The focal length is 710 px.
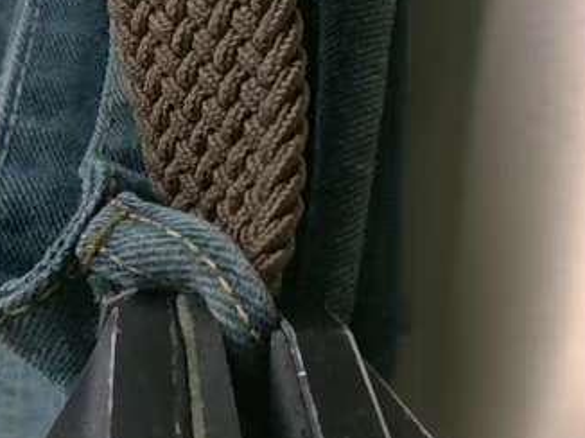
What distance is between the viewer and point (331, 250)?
9.3 centimetres

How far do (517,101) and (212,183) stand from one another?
4.6 centimetres

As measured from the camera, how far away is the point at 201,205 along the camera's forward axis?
0.090 meters

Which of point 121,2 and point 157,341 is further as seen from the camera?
point 121,2

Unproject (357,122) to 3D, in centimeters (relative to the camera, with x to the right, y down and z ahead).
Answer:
(0.8, -1.3, 9.9)

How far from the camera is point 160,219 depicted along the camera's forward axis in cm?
8.4

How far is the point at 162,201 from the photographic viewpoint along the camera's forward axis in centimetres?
9.1

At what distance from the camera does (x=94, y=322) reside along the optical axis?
89 mm

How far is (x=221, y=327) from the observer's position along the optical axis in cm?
7.7

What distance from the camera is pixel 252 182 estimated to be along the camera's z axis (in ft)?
0.293

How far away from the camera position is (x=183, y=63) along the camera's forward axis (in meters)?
0.095

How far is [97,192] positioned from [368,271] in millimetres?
39

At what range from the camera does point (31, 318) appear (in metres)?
0.088

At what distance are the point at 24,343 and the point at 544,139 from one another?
7.7 cm

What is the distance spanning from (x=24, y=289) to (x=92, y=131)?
31 mm

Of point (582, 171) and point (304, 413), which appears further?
point (582, 171)

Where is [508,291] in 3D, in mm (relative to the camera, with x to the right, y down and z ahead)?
(29, 10, 100)

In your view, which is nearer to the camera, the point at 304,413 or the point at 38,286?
the point at 304,413

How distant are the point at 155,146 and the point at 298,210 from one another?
0.069ft

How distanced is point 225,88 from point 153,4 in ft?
0.056

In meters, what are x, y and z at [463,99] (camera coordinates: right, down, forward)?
(0.025, -0.018, 0.112)
